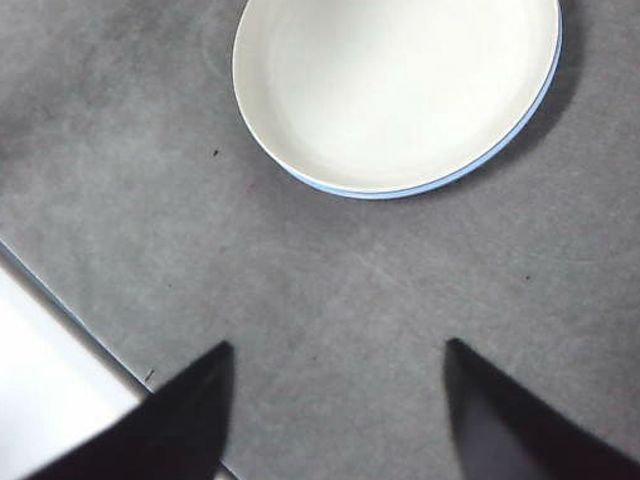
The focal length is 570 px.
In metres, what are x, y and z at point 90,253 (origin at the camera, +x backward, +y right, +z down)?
(-0.423, -0.168, 0.010)

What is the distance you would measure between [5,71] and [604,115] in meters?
0.495

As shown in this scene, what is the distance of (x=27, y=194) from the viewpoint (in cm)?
46.4

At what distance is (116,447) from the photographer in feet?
0.268

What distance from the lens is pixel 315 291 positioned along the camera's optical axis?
1.150 feet

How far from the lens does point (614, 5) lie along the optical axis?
33.2cm

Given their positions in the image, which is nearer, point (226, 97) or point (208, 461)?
point (208, 461)

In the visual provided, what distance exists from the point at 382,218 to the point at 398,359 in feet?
0.281

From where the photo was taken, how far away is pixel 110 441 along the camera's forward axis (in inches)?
3.29

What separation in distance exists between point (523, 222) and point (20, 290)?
0.361 metres

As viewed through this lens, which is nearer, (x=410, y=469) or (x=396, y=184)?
(x=410, y=469)

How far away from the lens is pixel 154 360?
37.8cm

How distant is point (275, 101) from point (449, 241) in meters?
0.152

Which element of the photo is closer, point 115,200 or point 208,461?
point 208,461

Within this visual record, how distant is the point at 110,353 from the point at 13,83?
0.278m

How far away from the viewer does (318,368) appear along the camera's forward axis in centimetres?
33.6

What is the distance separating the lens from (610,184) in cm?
30.4

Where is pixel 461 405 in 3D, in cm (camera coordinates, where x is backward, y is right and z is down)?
(-10.6, 2.6, 3.1)

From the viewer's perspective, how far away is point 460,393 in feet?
0.348

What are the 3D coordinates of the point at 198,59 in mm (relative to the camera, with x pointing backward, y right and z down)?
(-441, -94, -140)

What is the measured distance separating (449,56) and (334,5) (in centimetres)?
9.7

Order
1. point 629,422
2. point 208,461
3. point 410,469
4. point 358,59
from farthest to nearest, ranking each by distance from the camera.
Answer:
point 358,59
point 410,469
point 629,422
point 208,461

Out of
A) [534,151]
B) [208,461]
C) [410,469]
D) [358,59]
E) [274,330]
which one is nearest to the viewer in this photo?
[208,461]
